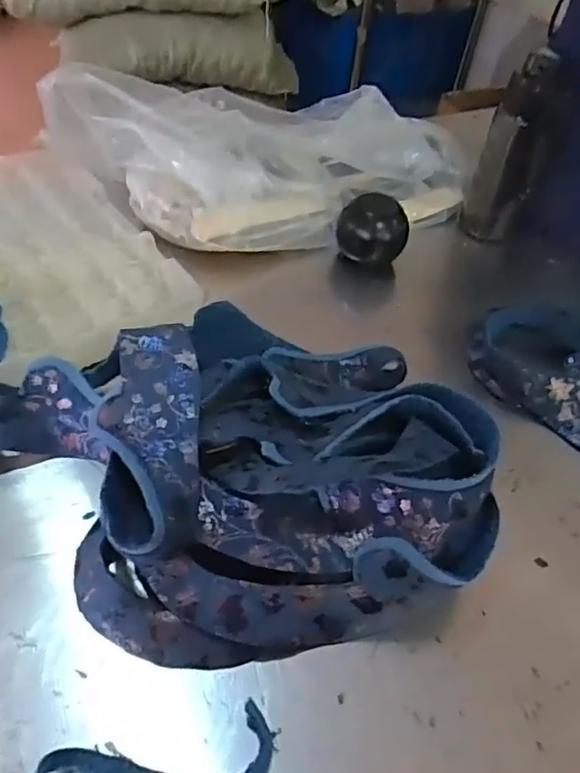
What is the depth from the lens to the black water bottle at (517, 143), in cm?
69.4
